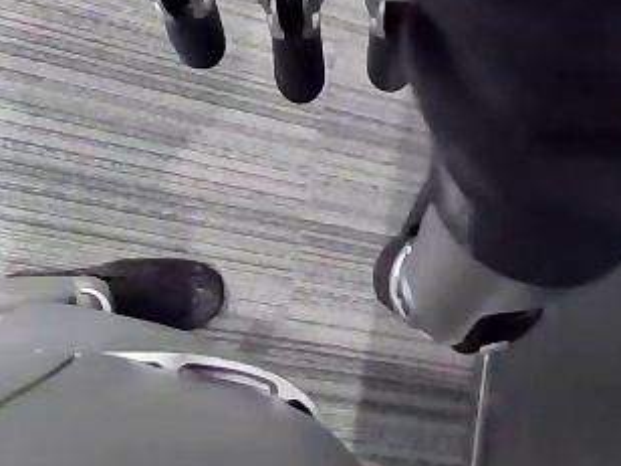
Input: distance from camera to pixel (242, 432)? I need it in m. Answer in JSON.
Output: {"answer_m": 0.087}
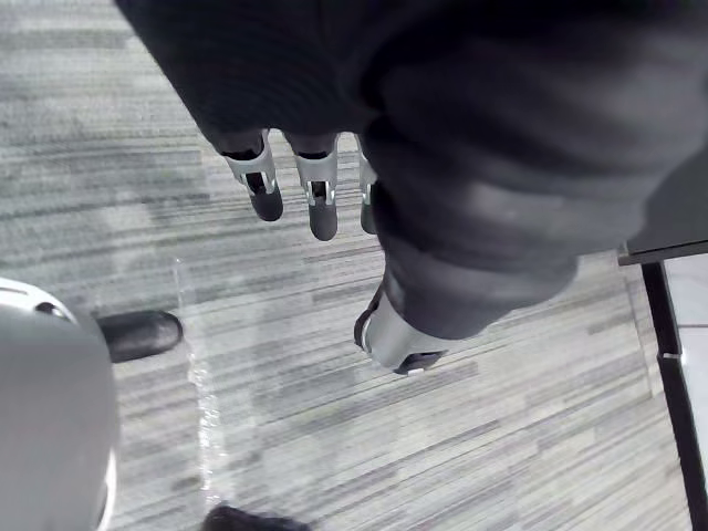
Input: distance from camera to pixel (440, 466)? I need it in m. Answer in JSON.
Output: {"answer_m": 0.678}
